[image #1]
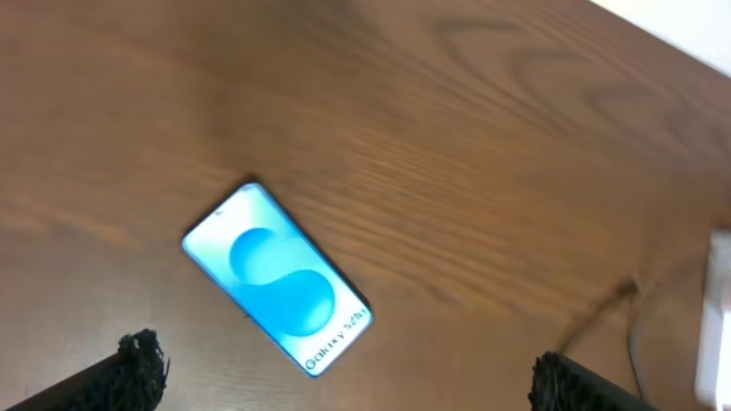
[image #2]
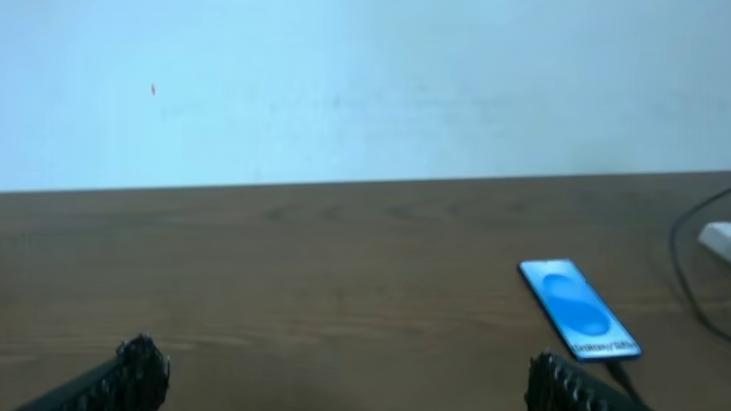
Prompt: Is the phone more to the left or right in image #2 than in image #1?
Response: right

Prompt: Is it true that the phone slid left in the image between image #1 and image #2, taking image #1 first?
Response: no

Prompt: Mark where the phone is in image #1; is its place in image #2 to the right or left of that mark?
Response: right

